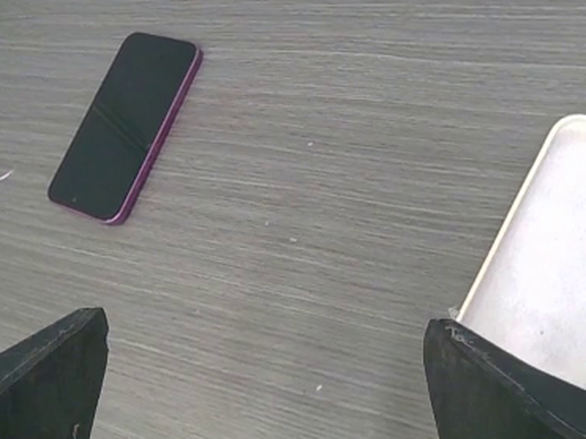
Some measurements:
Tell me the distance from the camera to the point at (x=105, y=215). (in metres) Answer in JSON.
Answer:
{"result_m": 0.423}
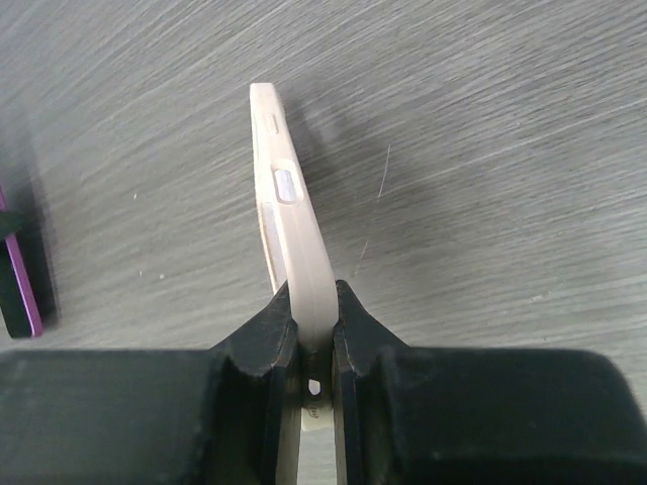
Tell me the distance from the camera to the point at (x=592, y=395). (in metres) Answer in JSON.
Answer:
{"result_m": 0.032}
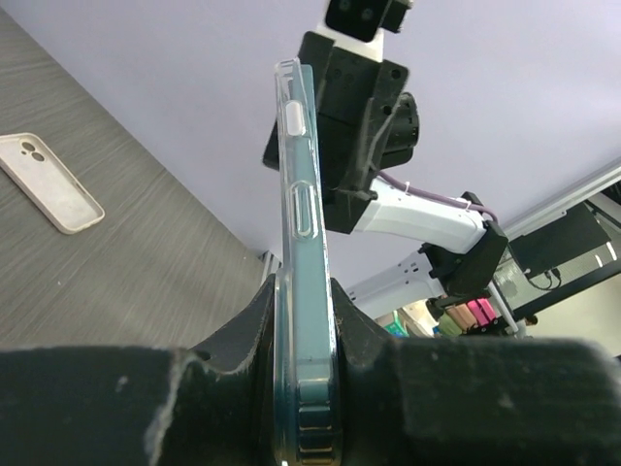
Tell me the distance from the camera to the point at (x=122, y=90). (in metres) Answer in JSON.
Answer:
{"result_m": 0.729}
